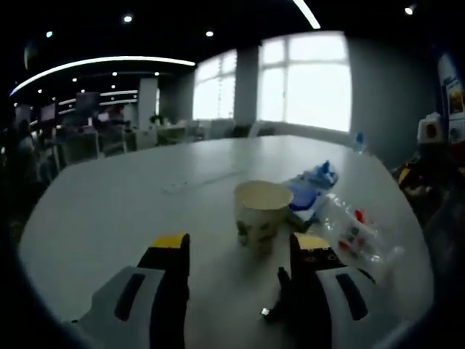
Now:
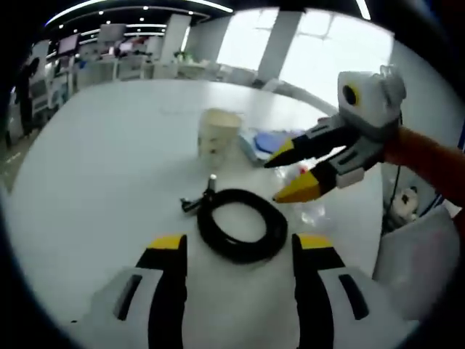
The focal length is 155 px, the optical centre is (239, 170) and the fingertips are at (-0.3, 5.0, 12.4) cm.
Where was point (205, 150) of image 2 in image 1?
[253, 239]
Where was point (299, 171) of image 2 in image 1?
[355, 216]
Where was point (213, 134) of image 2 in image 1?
[263, 220]
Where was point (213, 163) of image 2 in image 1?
[264, 248]
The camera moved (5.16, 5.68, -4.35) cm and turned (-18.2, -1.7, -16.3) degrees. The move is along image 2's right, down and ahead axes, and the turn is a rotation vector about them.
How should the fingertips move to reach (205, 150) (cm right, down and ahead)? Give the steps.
In image 1: (253, 239)
Lens distortion: too large to triangulate
Estimated depth ≈ 22.4 cm
Right of the camera = (x - centre x) * depth / focal length = (205 - 239) * 22.4 / 155 = -4.9 cm
Down from the camera = (y - centre y) * depth / focal length = (150 - 170) * 22.4 / 155 = -2.9 cm
Offset = (right, down, depth) - fingertips = (-4.9, -2.9, 22.4) - (-0.3, 5.0, 12.4) = (-4.6, -7.9, 10.0) cm
Between the fingers? no
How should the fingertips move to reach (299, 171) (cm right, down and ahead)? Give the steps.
In image 1: (355, 216)
Lens distortion: too large to triangulate
Estimated depth ≈ 22.0 cm
Right of the camera ≈ 9.1 cm
Down from the camera ≈ 0.2 cm
Offset = (right, down, depth) - fingertips = (9.1, 0.2, 22.0) - (-0.3, 5.0, 12.4) = (9.4, -4.8, 9.6) cm
Between the fingers? no
